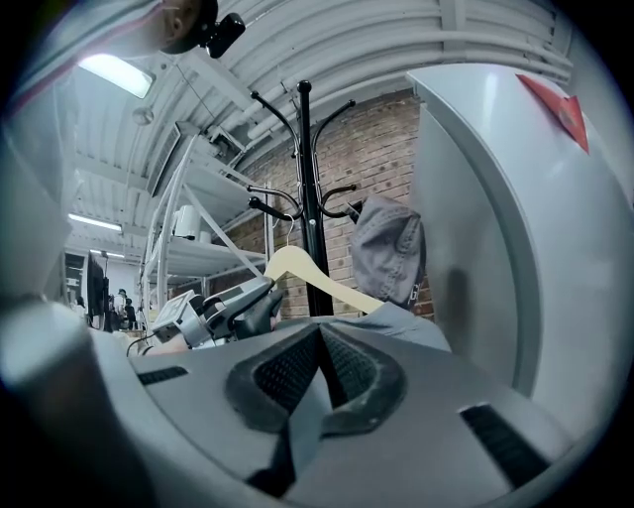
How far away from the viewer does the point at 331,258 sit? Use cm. Looks like 82.2 centimeters.
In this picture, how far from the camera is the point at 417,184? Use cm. 38.7 centimeters, roughly.
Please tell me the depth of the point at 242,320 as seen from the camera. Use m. Depth: 0.206 meters.
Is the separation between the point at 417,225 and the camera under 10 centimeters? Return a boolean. false
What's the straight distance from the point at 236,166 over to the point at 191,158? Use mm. roughly 1201 millimeters
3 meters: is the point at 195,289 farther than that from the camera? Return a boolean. false
